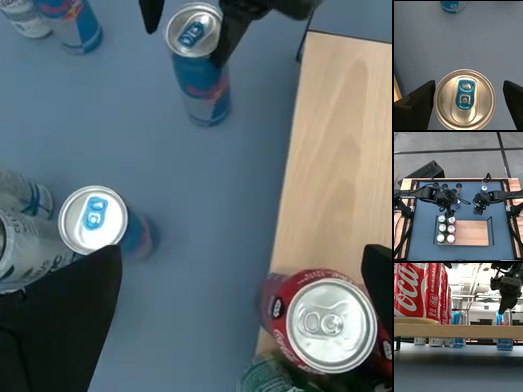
Up or down, and how much, to bring the fingers in line with the red can at [328, 323] in the wrist camera picture? Report lengths in centimeters.
About 8.6cm down.
Give the depth of the red can at [328, 323] relative to the camera. Report lengths in centimeters.
About 21.0cm from the camera.
how far sideways is the red can at [328, 323] from the tool tip
Report lengths in centimeters.
My estimate is 6.0cm right.
